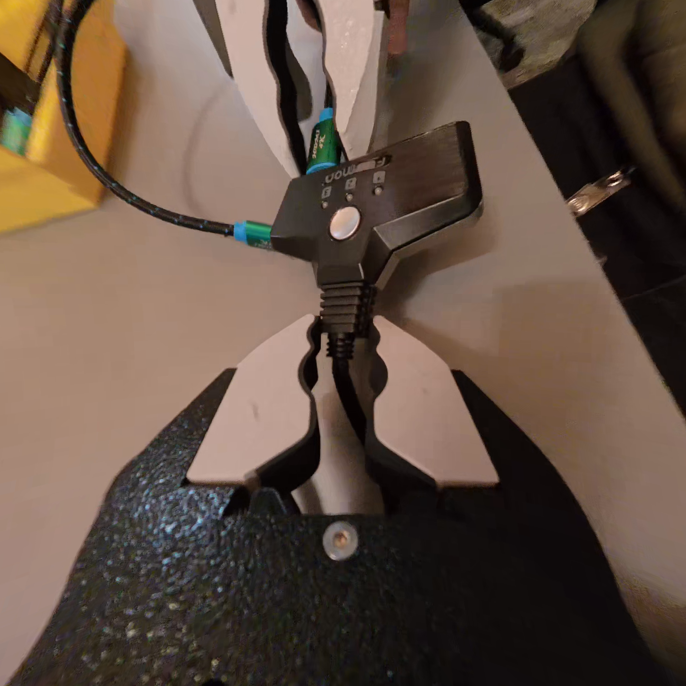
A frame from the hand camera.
d_depth(pixel column 582, row 282, pixel column 435, row 223): 0.031m
farther item, pixel column 451, row 15 vs pixel column 658, row 426: pixel column 451, row 15
nearest to cam (pixel column 258, row 328|pixel column 581, row 388): pixel column 581, row 388
pixel column 422, row 198 observed depth: 0.106m
Euclidean distance pixel column 435, row 223 to pixel column 658, row 426: 0.123m
